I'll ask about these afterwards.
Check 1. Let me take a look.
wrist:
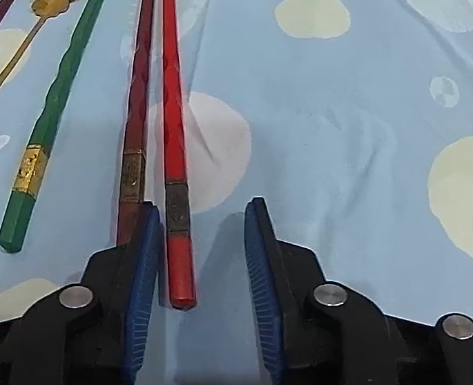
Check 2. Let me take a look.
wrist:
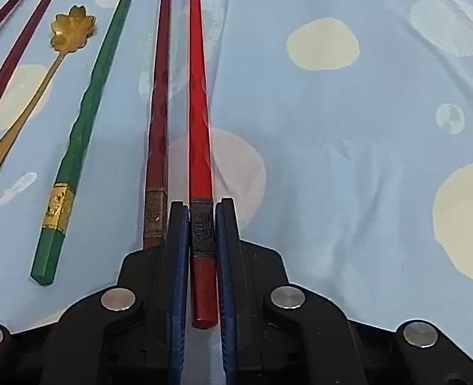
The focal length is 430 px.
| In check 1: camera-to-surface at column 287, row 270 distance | 9.1cm |
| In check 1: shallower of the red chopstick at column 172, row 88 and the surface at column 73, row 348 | the surface at column 73, row 348 |
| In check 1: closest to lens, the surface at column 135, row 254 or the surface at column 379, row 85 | the surface at column 135, row 254 |
